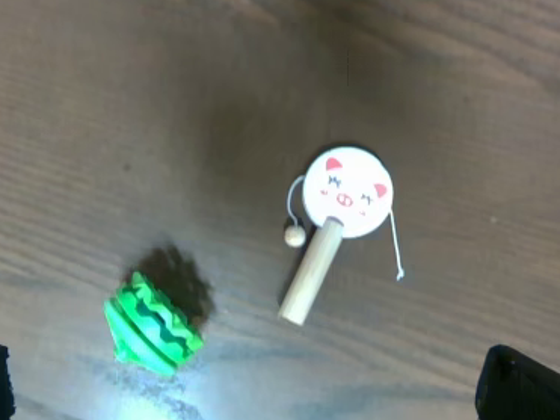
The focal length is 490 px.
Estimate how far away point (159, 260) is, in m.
0.280
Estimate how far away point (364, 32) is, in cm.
29.3
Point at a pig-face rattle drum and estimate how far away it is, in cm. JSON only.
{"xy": [346, 189], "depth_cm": 27.3}
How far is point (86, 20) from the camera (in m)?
0.294
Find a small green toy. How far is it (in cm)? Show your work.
Pixel: (159, 342)
Opposite edges: (112, 297), (179, 365)
Apparent span = √((179 − 112)² + (365 − 297)²) = 95 px
Actual span ≈ 4.6 cm
Distance = focal length × actual span ÷ apparent span = 490 × 4.6 ÷ 95 = 23.7 cm
